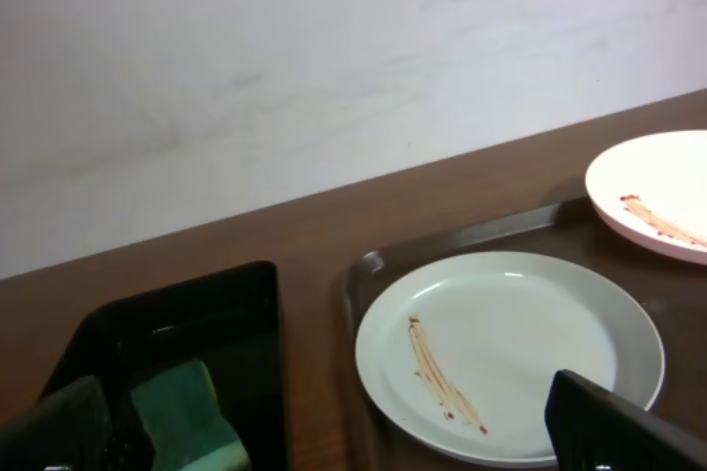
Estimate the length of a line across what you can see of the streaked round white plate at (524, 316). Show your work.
Actual size: about 18.2 cm
Edges: (356, 360), (663, 360)
Size in the image = 663 - 356 = 307 px
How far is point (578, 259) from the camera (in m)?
0.370
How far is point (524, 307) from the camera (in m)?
0.335
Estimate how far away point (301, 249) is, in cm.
50.6
